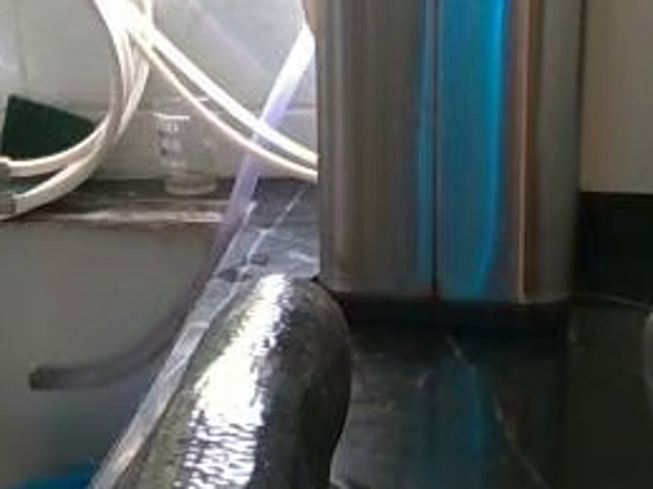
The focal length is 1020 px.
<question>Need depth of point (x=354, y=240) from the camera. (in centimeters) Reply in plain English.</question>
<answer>The distance from the camera to point (x=354, y=240) is 41.5 centimeters.</answer>
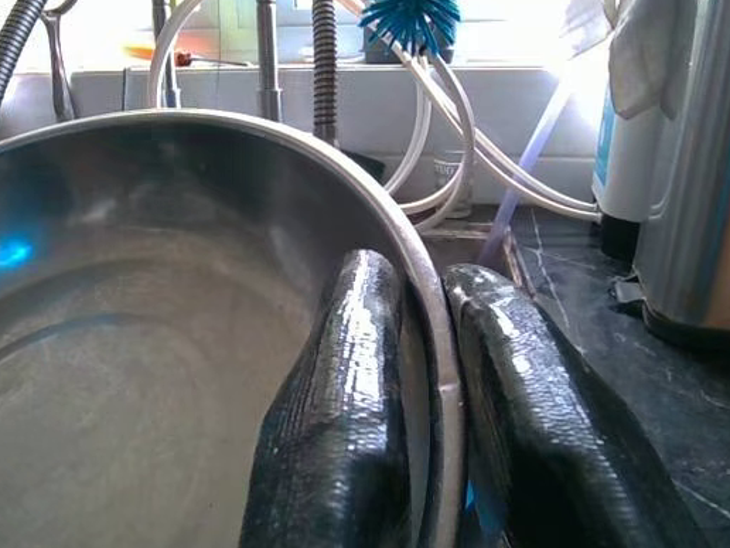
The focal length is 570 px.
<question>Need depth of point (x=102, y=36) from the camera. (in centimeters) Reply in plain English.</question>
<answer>The distance from the camera to point (x=102, y=36) is 58.4 centimeters.</answer>
